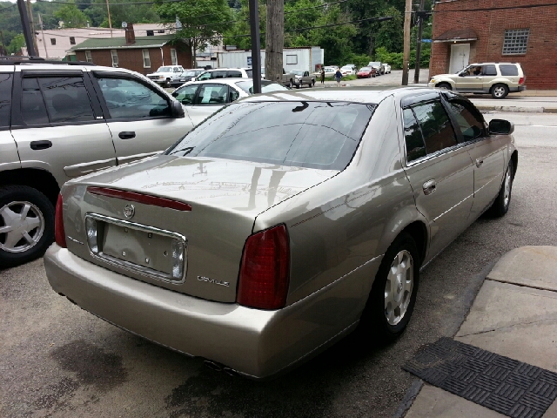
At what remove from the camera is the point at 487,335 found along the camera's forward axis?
10.3ft

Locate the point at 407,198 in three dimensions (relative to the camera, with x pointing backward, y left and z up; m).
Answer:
(-2.93, -0.80, 0.06)

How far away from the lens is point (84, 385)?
273 cm

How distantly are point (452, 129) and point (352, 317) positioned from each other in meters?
2.09

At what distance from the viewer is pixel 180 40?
54281mm

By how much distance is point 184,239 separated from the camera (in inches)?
86.8

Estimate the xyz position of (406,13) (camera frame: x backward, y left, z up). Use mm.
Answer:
(-28031, -7576, 11609)

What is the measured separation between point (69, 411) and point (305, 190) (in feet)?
5.68

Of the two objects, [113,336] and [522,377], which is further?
[113,336]

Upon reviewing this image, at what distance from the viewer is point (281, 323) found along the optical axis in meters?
2.07

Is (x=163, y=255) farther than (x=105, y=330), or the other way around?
(x=105, y=330)

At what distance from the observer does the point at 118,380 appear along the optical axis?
2.78 m

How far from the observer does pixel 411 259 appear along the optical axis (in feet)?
10.2

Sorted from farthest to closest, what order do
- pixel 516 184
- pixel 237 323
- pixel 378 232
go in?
pixel 516 184 > pixel 378 232 > pixel 237 323

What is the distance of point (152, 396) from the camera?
104 inches

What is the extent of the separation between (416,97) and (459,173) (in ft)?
2.33

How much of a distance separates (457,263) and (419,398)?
6.92 ft

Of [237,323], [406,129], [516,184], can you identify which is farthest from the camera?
[516,184]

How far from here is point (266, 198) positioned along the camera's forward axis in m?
2.21

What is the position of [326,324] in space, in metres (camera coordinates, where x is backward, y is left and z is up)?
(-2.33, -0.24, -0.57)

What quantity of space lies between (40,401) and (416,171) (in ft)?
8.62

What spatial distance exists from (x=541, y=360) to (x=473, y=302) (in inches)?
30.9

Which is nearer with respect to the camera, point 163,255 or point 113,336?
point 163,255
